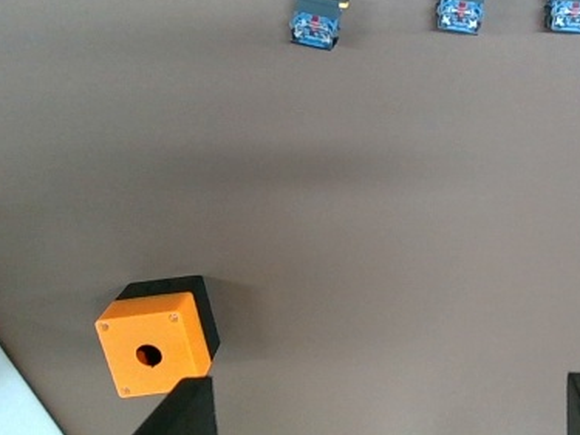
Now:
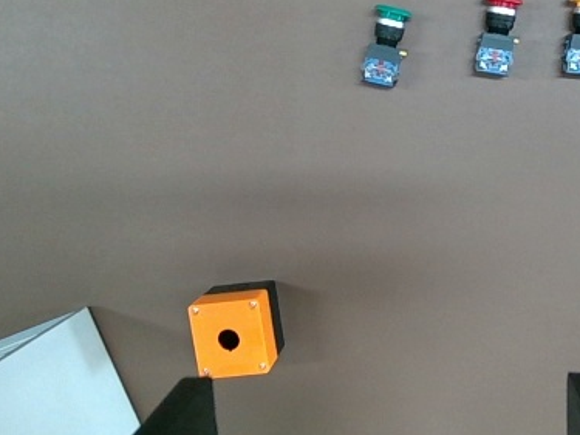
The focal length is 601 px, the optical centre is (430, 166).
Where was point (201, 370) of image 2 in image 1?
[120, 387]
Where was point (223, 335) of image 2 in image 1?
[141, 350]
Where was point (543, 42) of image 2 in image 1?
out of view
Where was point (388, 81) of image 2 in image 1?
[326, 42]
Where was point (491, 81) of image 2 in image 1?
[456, 39]
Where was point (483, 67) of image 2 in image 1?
[446, 23]
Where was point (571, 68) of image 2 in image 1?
[557, 25]
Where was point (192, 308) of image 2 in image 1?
[101, 322]
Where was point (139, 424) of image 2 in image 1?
[60, 431]
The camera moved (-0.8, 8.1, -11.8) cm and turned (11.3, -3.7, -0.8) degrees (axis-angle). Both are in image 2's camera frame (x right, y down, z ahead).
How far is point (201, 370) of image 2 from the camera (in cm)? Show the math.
Match in image 1: (120, 387)
Lens distortion: small
Corrected for the turn = (120, 387) rotated by (-11.3, 3.7, 0.8) degrees = (136, 519)
Disparity in y = 519 - 370 = 149 px
Pixels from centre = 519 - 166 = 353 px
Depth = (focal length · move down - pixels from centre · move ahead) / disparity = (601 · 8.1 - 353 · (-11.8)) / 149 = (4868.1 - (-4165.4)) / 149 = 9033.5 / 149 = 60.6 cm
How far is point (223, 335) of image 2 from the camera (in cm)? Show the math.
Match in image 1: (141, 350)
Lens distortion: small
Corrected for the turn = (141, 350) rotated by (-11.3, 3.7, 0.8) degrees = (162, 478)
Disparity in y = 478 - 335 = 143 px
Pixels from centre = 478 - 166 = 312 px
Depth = (focal length · move down - pixels from centre · move ahead) / disparity = (601 · 8.1 - 312 · (-11.8)) / 143 = (4868.1 - (-3681.6)) / 143 = 8549.7 / 143 = 59.8 cm
